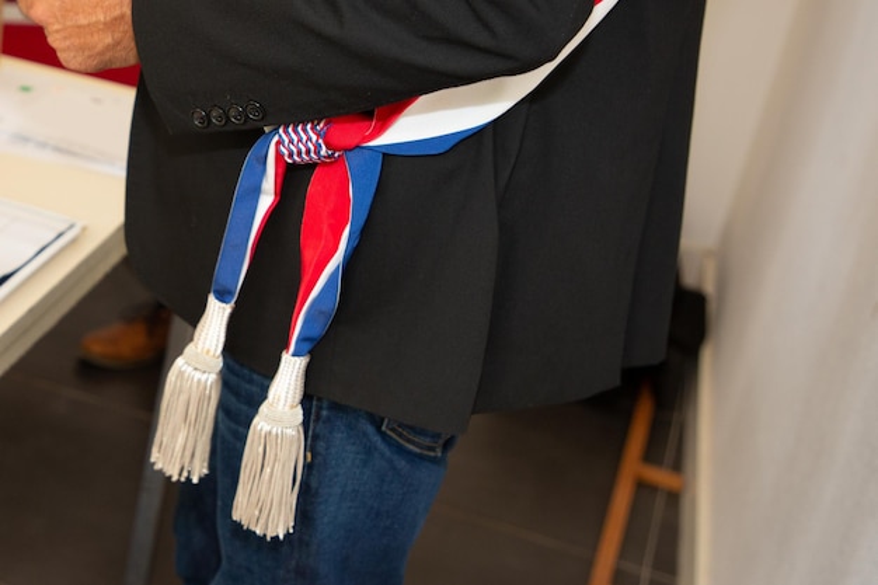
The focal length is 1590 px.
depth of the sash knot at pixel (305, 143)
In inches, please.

47 inches or so.

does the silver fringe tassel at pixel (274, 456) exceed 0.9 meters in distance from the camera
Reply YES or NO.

YES

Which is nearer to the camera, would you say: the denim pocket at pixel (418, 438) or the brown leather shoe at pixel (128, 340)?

Pretty sure it's the denim pocket.

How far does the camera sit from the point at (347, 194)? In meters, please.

1.21 meters or so.

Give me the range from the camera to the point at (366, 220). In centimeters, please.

About 124 centimeters.

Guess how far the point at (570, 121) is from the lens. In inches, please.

Its depth is about 49 inches.

